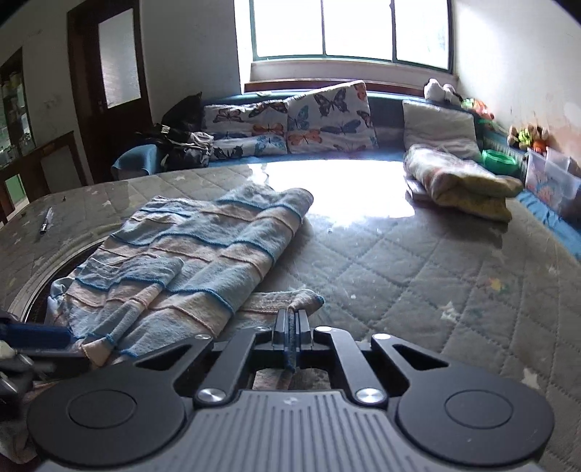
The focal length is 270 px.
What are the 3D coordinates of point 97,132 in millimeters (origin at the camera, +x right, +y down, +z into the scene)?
(-1971, -1221, 2041)

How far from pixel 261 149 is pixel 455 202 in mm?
1442

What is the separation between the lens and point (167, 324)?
0.154 metres

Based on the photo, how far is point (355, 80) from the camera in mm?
2153

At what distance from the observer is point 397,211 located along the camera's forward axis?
32.5 cm

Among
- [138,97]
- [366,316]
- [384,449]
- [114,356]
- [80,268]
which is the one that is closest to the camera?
[384,449]

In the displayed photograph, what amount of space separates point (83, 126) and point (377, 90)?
2772mm

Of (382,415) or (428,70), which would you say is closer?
(382,415)

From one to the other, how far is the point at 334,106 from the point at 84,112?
237.2 centimetres

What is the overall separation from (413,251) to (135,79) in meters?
2.845

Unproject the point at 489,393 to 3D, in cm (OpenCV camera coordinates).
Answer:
(4.9, 3.5, 4.6)

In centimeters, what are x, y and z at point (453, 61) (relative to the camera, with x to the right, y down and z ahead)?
(177.4, -206.0, 196.5)

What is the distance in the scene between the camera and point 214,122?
167.6cm

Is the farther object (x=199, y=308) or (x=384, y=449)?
(x=199, y=308)

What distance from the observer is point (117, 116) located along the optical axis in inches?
77.40

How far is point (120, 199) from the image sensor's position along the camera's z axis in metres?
0.419

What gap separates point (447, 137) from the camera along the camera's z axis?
1.572m

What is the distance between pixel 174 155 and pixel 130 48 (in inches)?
66.38

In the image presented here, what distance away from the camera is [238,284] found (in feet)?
0.641

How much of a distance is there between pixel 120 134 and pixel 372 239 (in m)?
2.723

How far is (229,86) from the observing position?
174.0 centimetres

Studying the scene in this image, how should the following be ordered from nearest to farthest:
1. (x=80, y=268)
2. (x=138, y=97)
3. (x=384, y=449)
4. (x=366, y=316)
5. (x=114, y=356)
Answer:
(x=384, y=449)
(x=114, y=356)
(x=366, y=316)
(x=80, y=268)
(x=138, y=97)

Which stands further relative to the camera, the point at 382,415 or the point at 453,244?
the point at 453,244
